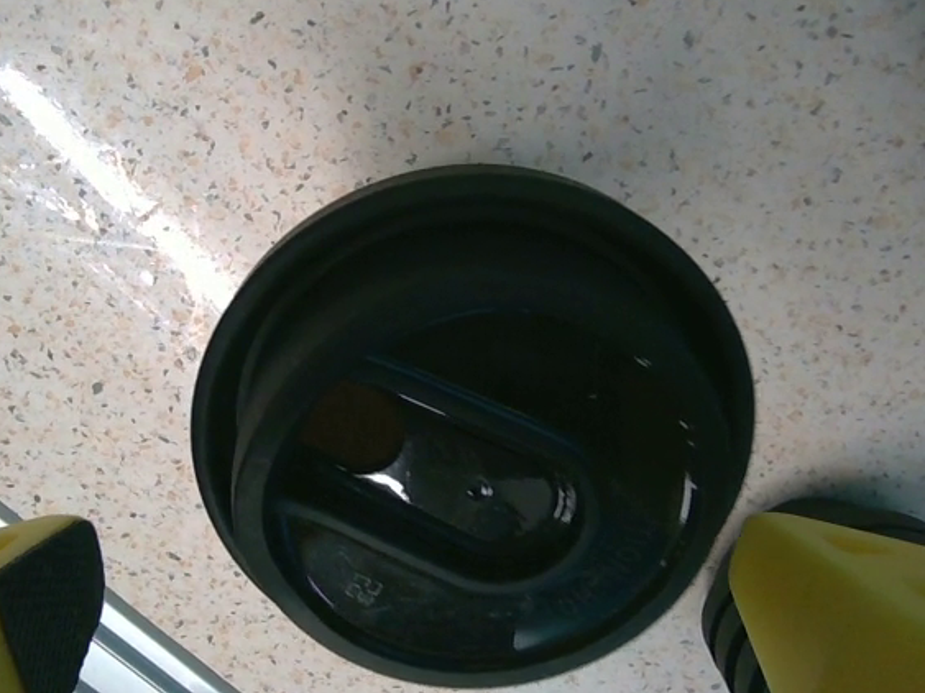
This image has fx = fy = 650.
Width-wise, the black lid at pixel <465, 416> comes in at 8.0 cm.
